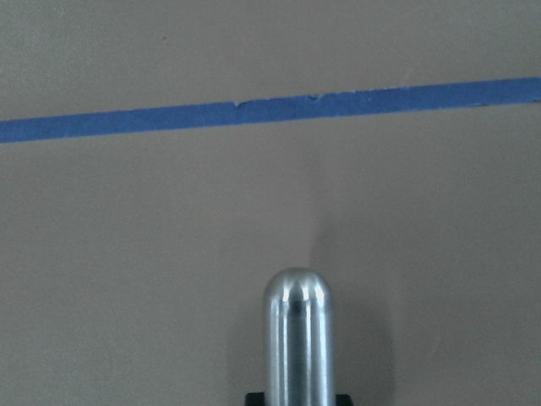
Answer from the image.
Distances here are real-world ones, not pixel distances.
<question>What is the direct line distance between pixel [210, 384] and pixel [388, 75]? A rough figure will do. Tell me briefly.</question>
<answer>About 150 millimetres, straight-line.</answer>
<question>Estimate how far from the lens pixel [275, 118] is. A rough figure will do. Tell me briefly.</question>
<answer>165 millimetres.</answer>
<question>how far is pixel [17, 216] from pixel [275, 118] in real life
A rough figure will do. Tell me briefly.</question>
<answer>124 millimetres</answer>
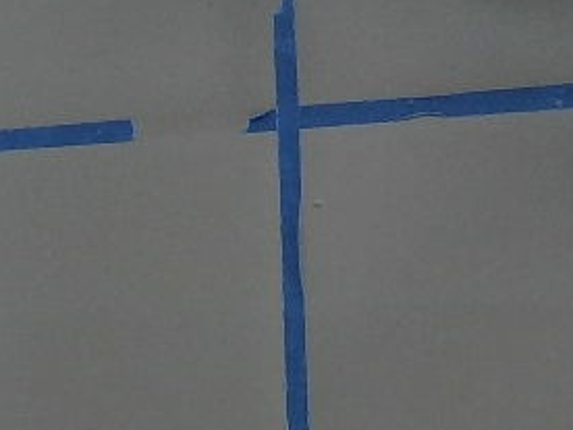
<question>What is the direct line distance between pixel [337, 426] and pixel [331, 385]? A rough figure will do. Tell me briefly.</question>
<answer>About 17 millimetres, straight-line.</answer>
<question>Estimate how far from the lens pixel [474, 146] is. A rough figure will do. Tell me briefly.</question>
<answer>382 millimetres.</answer>
<question>how far is pixel [92, 192] from pixel [55, 426] in real life
A rough figure will do. Tell me briefly.</question>
<answer>106 millimetres</answer>
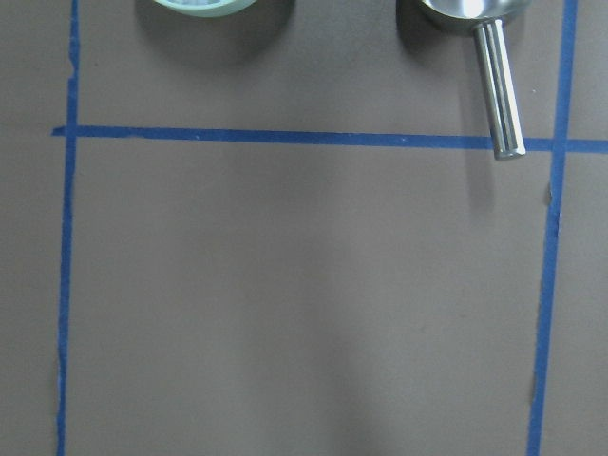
<question>What is the direct line distance between pixel [76, 370] and pixel [445, 267]? A rough figure will do. Tell me briefly.</question>
<answer>About 328 millimetres, straight-line.</answer>
<question>Estimate how far from the lens pixel [413, 285] is. A rough figure will do. Tell me briefly.</question>
<answer>353 millimetres.</answer>
<question>how far is pixel [413, 285] from pixel [159, 38] in real life
A rough figure will do. Tell me briefly.</question>
<answer>293 millimetres</answer>
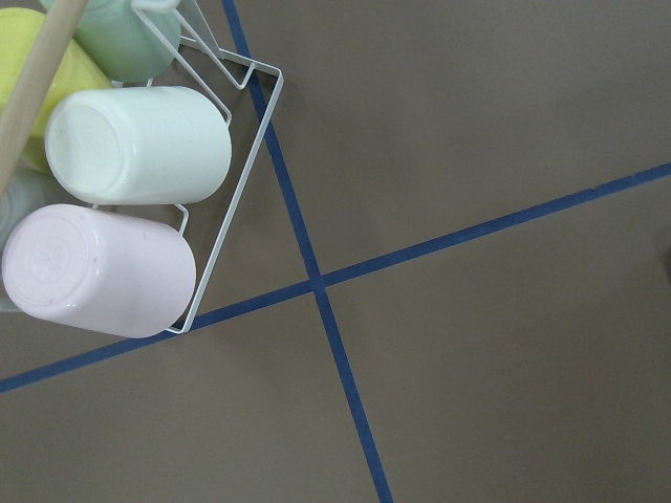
<question>What is the direct line distance between pixel [632, 39] and pixel [449, 366]? A rough figure will do. Tell me briefly.</question>
<answer>About 311 millimetres, straight-line.</answer>
<question>Estimate how far from the lens pixel [337, 481] is. A rough figure will do. Tell me briefly.</question>
<answer>379 millimetres.</answer>
<question>how far is pixel [193, 353] from pixel [221, 101] in real life
A rough figure will do. Tell me briefly.</question>
<answer>211 millimetres</answer>
